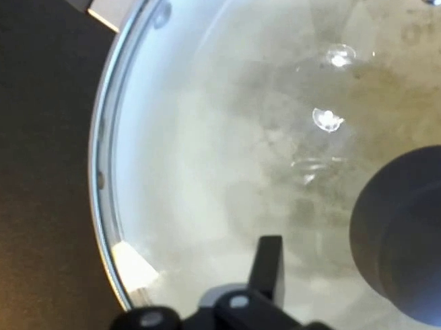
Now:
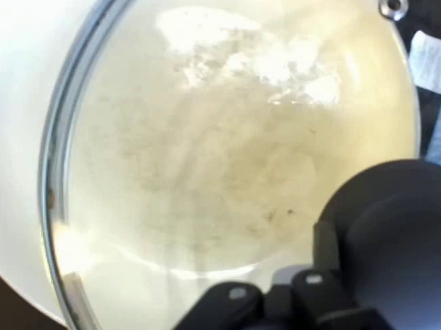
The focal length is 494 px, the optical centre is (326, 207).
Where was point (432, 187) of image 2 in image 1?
moved
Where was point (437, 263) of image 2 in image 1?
moved
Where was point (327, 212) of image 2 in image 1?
moved
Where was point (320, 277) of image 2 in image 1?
on the gripper
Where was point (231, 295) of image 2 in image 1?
on the gripper
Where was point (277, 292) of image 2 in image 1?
on the gripper
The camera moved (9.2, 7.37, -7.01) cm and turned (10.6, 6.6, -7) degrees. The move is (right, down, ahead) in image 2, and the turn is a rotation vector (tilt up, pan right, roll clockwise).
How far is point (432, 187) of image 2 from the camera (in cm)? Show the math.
Same point in image 1: it moved, so can't triangulate
Estimated depth ~ 16.1 cm
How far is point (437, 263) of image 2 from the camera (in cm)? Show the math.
Same point in image 1: it moved, so can't triangulate
Estimated depth ~ 15.3 cm
